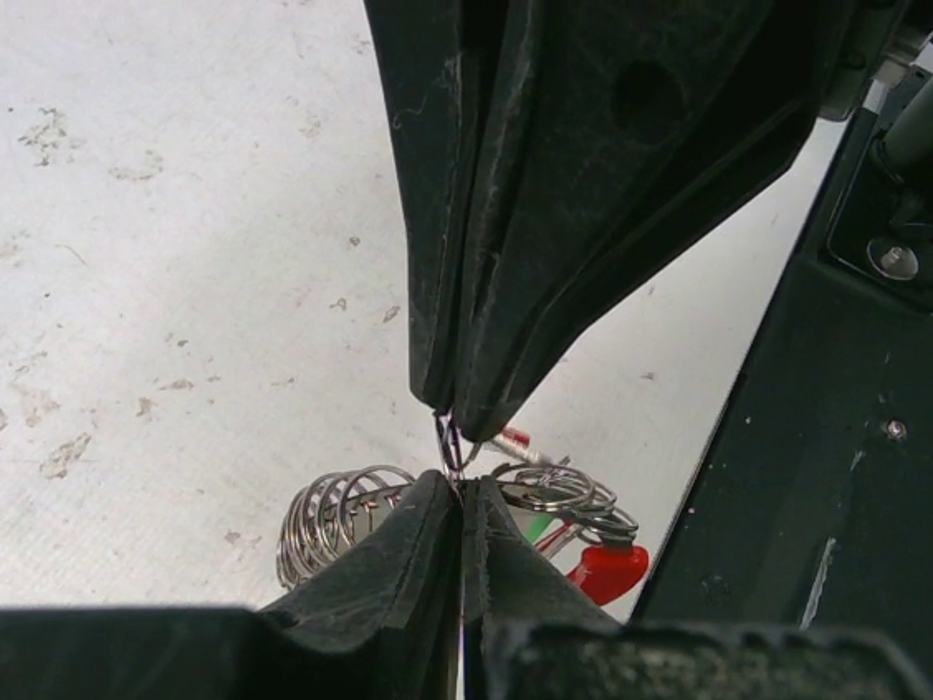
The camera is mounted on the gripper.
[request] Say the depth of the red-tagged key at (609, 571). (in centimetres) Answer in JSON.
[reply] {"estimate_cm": 18.7}
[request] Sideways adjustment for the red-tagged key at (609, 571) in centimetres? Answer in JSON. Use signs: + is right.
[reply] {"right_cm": 3.7}
